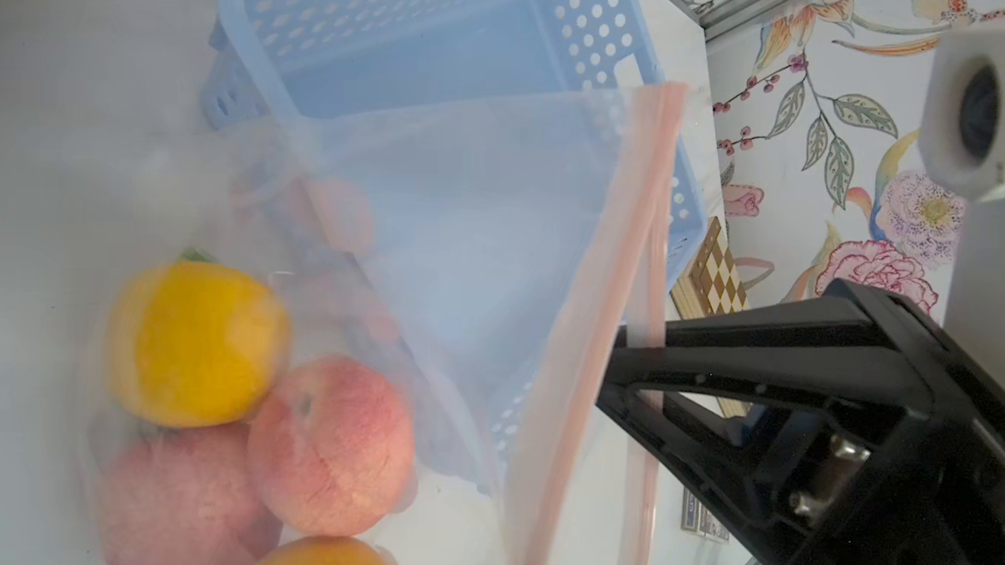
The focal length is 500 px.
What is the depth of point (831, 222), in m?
0.68
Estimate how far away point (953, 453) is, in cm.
11.4
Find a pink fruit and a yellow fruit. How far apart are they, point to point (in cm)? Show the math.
Pink fruit: pixel (330, 434), depth ≈ 16.2 cm
Yellow fruit: pixel (198, 323), depth ≈ 15.8 cm
Offset across the image ≈ 5.3 cm
Depth offset = 16.2 − 15.8 = 0.4 cm
Straight-line distance = √(offset across the image² + depth offset²) = √(5.3² + 0.4²) = 5.3 cm
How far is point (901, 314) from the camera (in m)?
0.15
